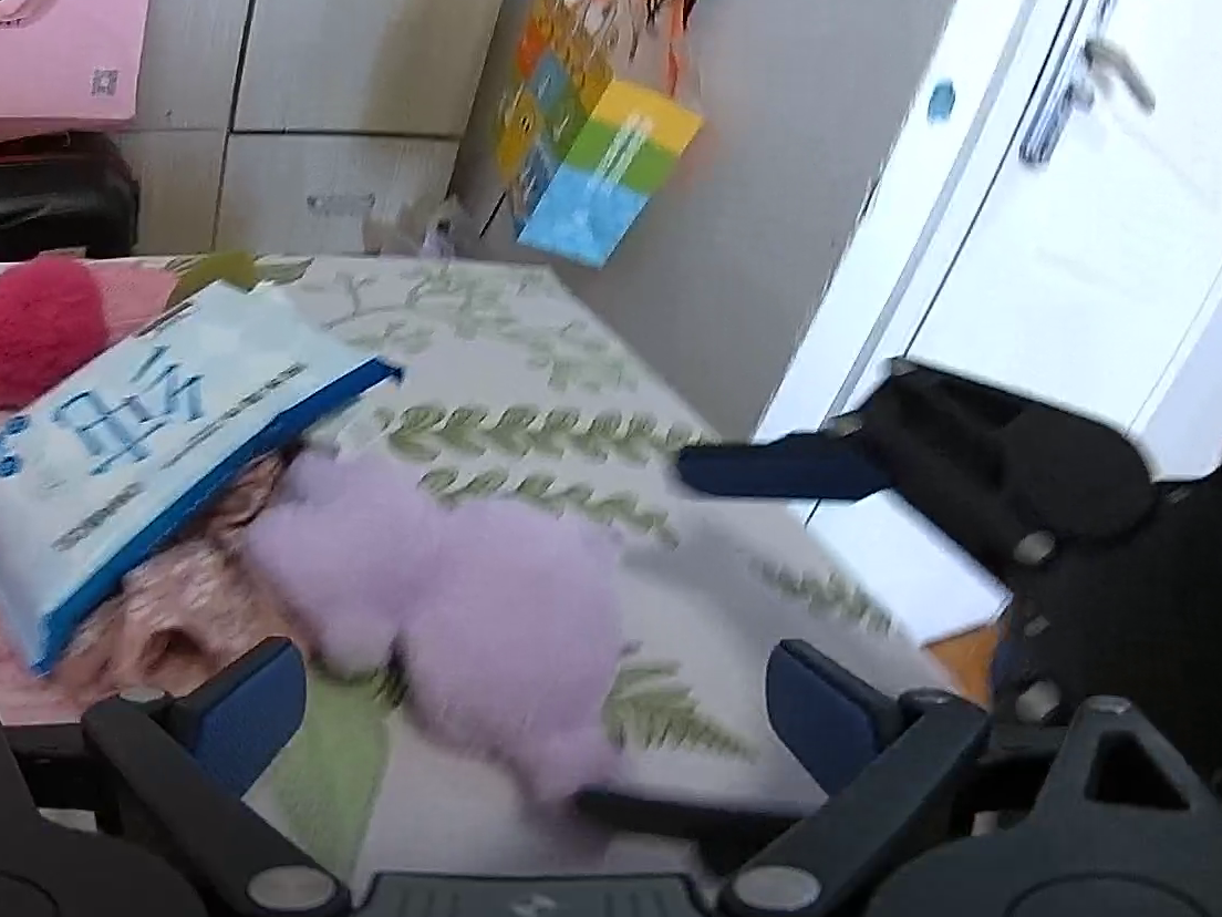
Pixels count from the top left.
To make the red ball bump the lilac plush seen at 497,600 by a sideways shove, should the shove go leftward or rightward, as the camera sees it?

rightward

To drag the lilac plush away from the blue packet seen at 61,500, should I pull it rightward in the picture?

yes

Does moving the red ball to the image centre require increasing its x-coordinate?

yes

